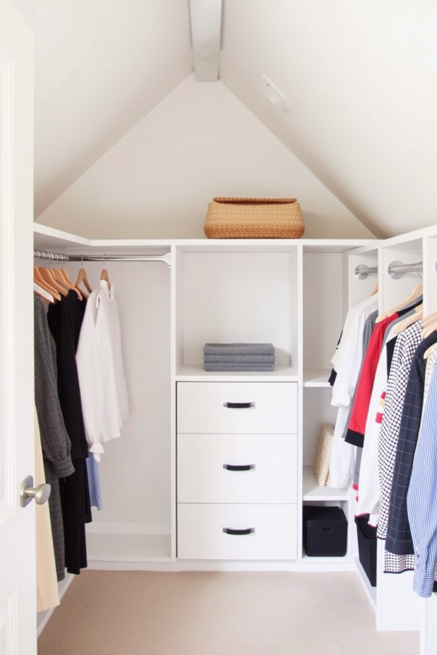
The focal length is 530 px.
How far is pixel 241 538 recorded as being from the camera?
260cm

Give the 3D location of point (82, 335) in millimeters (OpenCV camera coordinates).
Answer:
(-579, 33, 2274)

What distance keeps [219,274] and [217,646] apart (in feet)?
5.79

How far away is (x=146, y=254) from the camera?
2.84 m

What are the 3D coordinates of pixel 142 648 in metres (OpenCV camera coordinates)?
(-0.30, 1.26, 2.09)

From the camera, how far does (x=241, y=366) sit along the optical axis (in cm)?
266

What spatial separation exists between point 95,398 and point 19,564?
1191 millimetres

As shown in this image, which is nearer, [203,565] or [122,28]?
[122,28]

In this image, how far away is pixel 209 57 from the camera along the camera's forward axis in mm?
2525

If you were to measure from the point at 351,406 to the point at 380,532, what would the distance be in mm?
901

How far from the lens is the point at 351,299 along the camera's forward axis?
2.68 m

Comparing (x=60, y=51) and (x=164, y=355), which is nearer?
(x=60, y=51)

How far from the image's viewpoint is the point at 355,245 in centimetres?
253

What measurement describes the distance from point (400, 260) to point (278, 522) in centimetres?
137

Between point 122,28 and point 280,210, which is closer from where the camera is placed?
point 122,28

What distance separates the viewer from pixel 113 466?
301 cm

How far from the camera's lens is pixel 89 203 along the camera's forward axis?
2.92 meters

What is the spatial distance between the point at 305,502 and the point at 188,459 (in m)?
0.78

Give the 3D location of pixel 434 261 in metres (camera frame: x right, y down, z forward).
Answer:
(0.68, -0.21, 1.66)

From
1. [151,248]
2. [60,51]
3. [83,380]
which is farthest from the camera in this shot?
[151,248]

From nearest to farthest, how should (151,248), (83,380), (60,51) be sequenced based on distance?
1. (60,51)
2. (83,380)
3. (151,248)

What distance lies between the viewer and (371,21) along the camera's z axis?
1334mm

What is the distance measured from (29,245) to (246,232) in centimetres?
152
